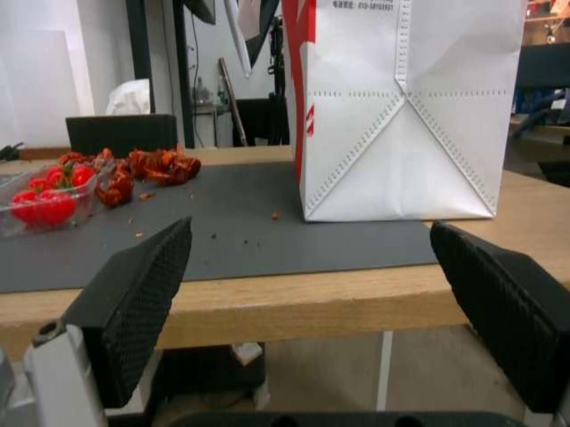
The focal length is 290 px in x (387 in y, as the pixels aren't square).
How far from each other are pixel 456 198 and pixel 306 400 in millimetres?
996

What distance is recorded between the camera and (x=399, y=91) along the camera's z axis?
27.2 centimetres

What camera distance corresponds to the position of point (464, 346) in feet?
4.304

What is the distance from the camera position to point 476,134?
0.276m

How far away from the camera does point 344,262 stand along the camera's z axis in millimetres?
231

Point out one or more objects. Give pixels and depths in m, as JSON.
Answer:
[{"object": "takeout bag", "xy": [409, 112], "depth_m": 0.276}]

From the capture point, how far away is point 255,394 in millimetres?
1131

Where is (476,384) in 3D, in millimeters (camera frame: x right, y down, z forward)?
(776, 516, 1148)

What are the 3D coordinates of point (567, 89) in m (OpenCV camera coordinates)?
(0.964, -0.317, 0.967)

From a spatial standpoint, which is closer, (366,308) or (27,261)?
(366,308)

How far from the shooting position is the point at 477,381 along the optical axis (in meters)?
1.159

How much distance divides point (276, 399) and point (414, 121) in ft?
3.426

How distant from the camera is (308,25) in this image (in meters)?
0.258

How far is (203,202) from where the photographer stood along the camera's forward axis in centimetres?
38.6

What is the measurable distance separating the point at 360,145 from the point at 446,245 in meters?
0.183

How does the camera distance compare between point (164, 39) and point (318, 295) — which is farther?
point (164, 39)

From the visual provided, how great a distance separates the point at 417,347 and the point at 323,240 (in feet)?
4.179

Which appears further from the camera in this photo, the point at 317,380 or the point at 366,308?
the point at 317,380
